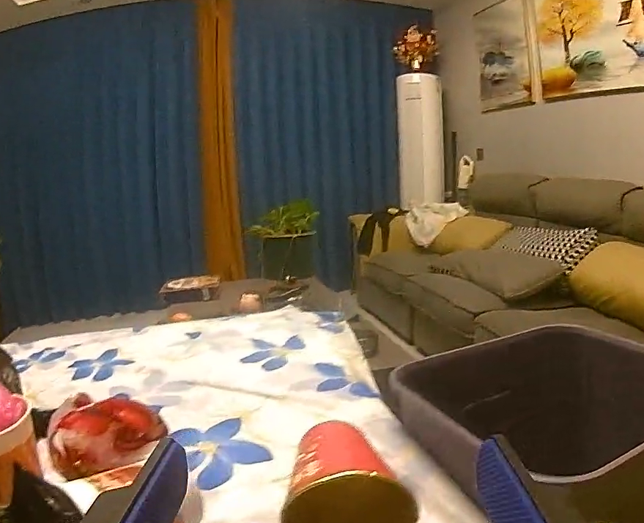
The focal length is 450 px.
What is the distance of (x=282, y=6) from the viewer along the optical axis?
3.260 metres

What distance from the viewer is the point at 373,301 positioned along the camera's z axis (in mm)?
2801

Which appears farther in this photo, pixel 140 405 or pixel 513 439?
pixel 513 439

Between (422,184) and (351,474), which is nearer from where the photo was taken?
(351,474)

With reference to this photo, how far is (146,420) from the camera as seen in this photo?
0.299m

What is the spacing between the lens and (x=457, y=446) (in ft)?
0.890

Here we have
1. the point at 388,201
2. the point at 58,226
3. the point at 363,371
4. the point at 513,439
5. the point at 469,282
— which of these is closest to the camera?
the point at 513,439

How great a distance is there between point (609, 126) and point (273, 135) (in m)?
2.352

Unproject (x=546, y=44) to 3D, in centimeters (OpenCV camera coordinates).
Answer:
(133.9, -138.6, 231.0)

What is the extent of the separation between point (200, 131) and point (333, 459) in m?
3.335

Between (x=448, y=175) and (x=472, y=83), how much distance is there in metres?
0.789

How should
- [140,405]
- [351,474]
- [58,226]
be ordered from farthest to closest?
[58,226]
[140,405]
[351,474]

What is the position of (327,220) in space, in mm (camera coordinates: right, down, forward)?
(40, -328, 3575)

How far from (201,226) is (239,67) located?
1275mm

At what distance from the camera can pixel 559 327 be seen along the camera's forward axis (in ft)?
1.459

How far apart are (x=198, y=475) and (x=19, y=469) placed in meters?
0.162

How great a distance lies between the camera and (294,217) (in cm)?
161.3

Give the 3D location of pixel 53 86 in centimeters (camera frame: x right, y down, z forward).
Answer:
(-204.6, -144.0, 288.6)

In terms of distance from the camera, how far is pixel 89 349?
23.86 inches

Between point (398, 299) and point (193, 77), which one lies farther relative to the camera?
point (193, 77)

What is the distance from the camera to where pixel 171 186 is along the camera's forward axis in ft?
10.647

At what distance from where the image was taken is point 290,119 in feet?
11.180

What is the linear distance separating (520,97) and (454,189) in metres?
1.049
